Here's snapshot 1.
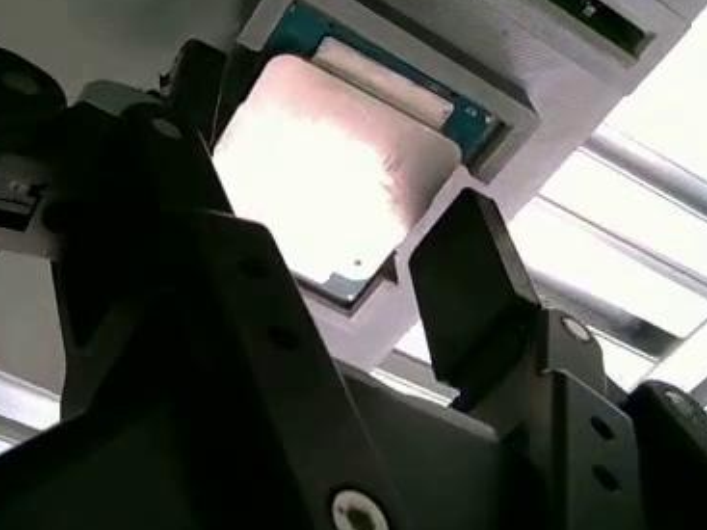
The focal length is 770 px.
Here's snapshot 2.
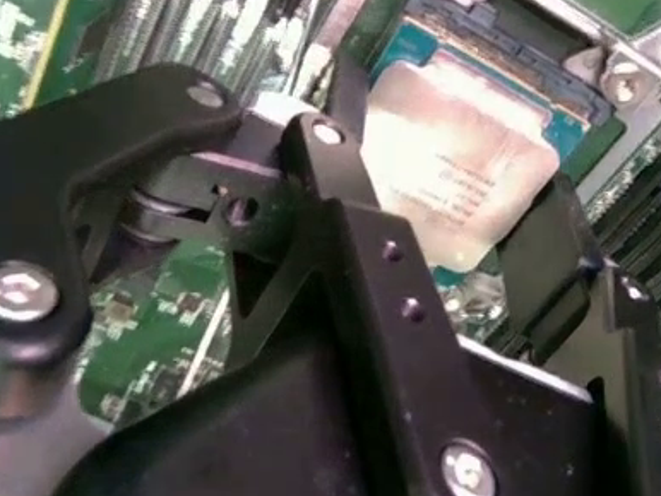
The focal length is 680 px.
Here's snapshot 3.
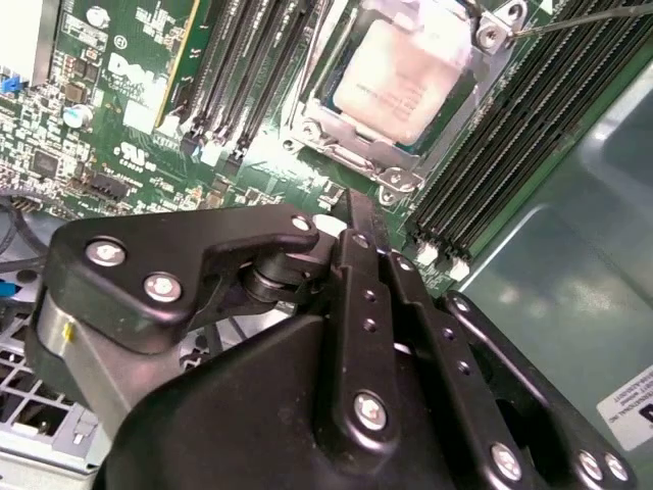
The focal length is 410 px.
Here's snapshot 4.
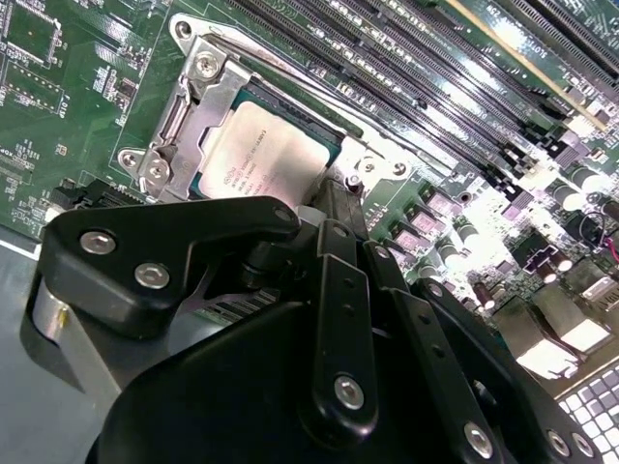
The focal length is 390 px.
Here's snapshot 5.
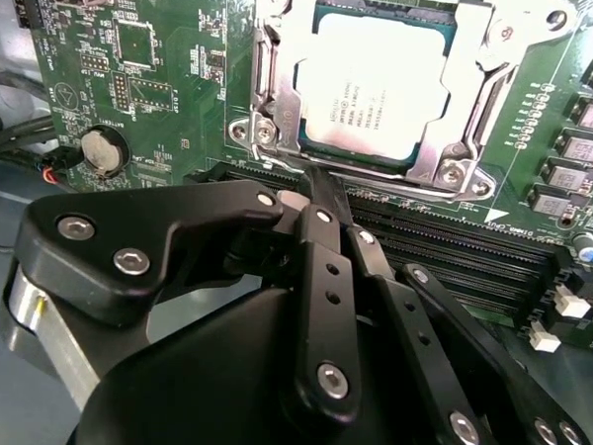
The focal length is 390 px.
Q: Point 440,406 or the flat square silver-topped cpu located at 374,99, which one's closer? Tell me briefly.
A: Going with point 440,406.
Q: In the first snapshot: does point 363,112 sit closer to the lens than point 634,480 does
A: No.
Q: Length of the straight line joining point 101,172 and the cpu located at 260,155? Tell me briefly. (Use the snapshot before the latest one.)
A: Somewhere around 7.0 cm.
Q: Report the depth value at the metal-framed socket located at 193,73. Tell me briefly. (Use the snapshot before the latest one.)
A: I'd say 13.3 cm.
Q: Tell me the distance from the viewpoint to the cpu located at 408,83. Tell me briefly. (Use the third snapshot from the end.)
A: I'd say 16.9 cm.
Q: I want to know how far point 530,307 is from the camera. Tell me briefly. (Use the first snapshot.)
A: Close to 12.4 cm.
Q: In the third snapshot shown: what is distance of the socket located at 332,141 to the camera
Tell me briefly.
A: Looks like 18.6 cm.
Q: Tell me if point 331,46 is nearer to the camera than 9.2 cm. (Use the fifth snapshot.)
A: No.
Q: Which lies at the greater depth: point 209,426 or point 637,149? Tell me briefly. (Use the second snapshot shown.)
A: Point 637,149.
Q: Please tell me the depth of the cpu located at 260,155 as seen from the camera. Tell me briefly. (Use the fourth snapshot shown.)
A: Approximately 14.5 cm.
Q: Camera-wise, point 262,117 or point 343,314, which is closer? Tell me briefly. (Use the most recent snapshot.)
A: That's point 343,314.
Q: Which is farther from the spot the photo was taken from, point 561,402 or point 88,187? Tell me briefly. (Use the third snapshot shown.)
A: point 88,187
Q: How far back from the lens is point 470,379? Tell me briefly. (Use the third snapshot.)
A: Estimated at 8.1 cm.
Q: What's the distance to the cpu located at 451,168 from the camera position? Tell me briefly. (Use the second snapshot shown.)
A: About 13.6 cm.
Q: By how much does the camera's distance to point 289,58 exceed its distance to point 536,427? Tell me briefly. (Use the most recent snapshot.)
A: 5.1 cm, approximately.
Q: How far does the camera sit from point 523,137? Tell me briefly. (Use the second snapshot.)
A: Point 523,137 sits about 13.1 cm away.
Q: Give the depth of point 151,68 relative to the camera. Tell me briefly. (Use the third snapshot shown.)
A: The depth is 17.5 cm.
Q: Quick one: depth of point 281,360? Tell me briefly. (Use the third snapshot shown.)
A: It's 7.2 cm away.
